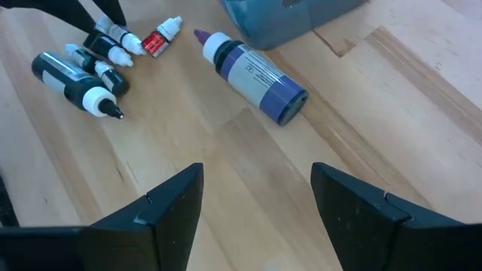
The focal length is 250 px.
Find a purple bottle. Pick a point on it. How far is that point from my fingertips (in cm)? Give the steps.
Where the fingertips would meet: at (264, 177), depth ≈ 10.9 cm
Purple bottle: at (252, 75), depth ≈ 19.2 cm
Forward = object depth - fingertip depth = 19.2 - 10.9 = 8.3 cm
Right of the fingertips ≈ -0.1 cm
Down from the fingertips ≈ -6.6 cm
Distance = √(forward² + right² + down²) = √(8.3² + (-0.1)² + (-6.6)²) = 10.6 cm
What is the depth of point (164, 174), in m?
0.23
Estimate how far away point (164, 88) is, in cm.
24.9
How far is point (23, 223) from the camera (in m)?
0.27
